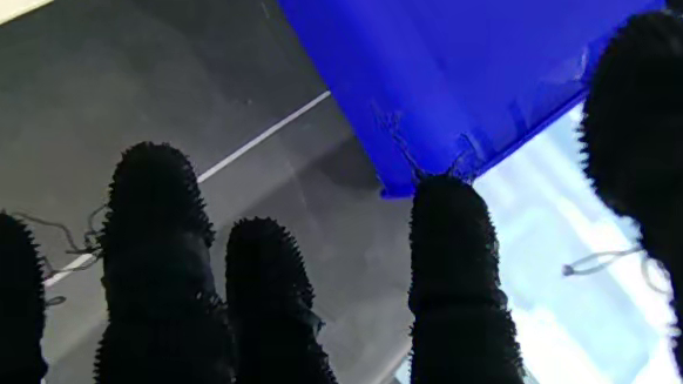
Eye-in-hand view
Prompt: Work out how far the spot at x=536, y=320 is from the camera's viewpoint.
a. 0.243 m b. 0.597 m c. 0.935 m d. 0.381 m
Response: b.

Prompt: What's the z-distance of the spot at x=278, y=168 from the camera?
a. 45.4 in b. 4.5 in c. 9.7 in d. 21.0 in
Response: d.

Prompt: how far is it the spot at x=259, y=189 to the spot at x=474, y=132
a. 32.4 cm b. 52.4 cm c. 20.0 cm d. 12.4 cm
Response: c.

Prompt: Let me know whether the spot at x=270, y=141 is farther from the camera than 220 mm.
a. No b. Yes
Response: b.

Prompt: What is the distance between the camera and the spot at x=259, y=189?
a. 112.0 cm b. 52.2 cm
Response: b.

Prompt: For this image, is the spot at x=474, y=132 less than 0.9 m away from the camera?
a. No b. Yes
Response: b.

